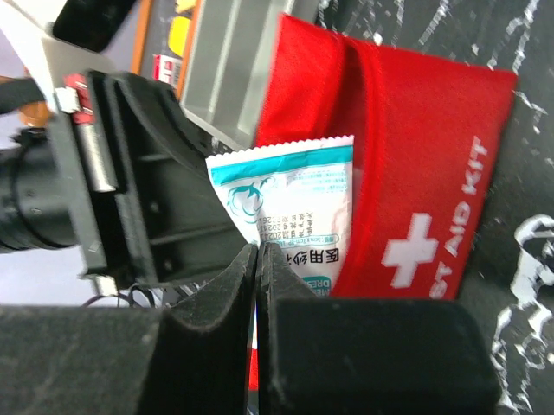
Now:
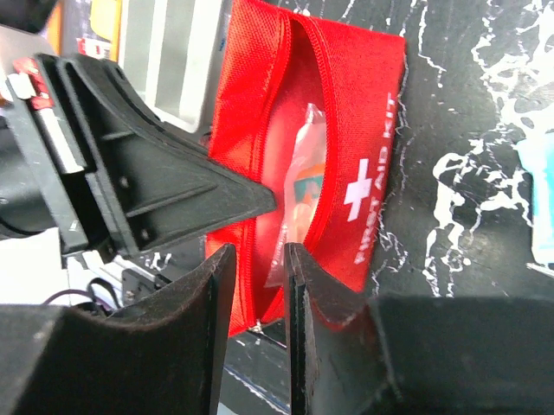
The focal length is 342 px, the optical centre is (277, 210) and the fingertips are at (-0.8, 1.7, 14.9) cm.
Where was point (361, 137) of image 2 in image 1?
[419, 187]
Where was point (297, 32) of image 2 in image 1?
[354, 60]
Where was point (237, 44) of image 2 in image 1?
[280, 71]
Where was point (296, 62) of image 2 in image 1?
[352, 93]
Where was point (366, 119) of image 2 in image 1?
[432, 167]
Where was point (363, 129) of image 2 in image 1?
[424, 178]
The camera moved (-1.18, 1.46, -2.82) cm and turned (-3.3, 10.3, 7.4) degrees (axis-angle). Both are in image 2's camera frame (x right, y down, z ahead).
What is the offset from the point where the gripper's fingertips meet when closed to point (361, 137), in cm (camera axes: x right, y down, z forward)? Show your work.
Match in image 1: (419, 187)
Lens distortion: small
Without the rotation = (419, 187) rotated by (3.3, -10.3, -7.4) degrees = (347, 155)
Parallax in y = 155 − 137 = 18 px
Pixels from centre = 155 − 210 = -55 px
Depth = (focal length × move down − pixels from centre × move ahead) ÷ parallax = (342 × 1.46 − (-55) × (-2.82)) ÷ 18 = (499.32 − 155.1) ÷ 18 = 344.22 ÷ 18 = 19.1 cm
Right of the camera = (x − centre x) × depth ÷ focal length = (361 − 277) × 19.1 ÷ 342 = 4.7 cm
Down from the camera = (y − centre y) × depth ÷ focal length = (137 − 210) × 19.1 ÷ 342 = -4.1 cm
Offset = (right, down, depth) − fingertips = (4.7, -4.1, 19.1) − (-0.8, 1.7, 14.9) = (5.5, -5.8, 4.2) cm
Between the fingers? no
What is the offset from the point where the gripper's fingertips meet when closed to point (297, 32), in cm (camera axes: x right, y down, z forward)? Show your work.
Match in image 1: (354, 60)
Lens distortion: small
Without the rotation = (354, 60) rotated by (3.3, -10.3, -7.4) degrees = (271, 34)
Parallax in x = 271 − 297 = -26 px
Pixels from centre = 271 − 277 = -6 px
Depth = (focal length × move right − pixels from centre × move ahead) ÷ parallax = (342 × (-1.18) − (-6) × (-2.82)) ÷ (-26) = (-403.56 − 16.92) ÷ (-26) = -420.48 ÷ (-26) = 16.2 cm
Right of the camera = (x − centre x) × depth ÷ focal length = (297 − 277) × 16.2 ÷ 342 = 0.9 cm
Down from the camera = (y − centre y) × depth ÷ focal length = (32 − 210) × 16.2 ÷ 342 = -8.4 cm
Offset = (right, down, depth) − fingertips = (0.9, -8.4, 16.2) − (-0.8, 1.7, 14.9) = (1.7, -10.1, 1.3) cm
Between the fingers? no
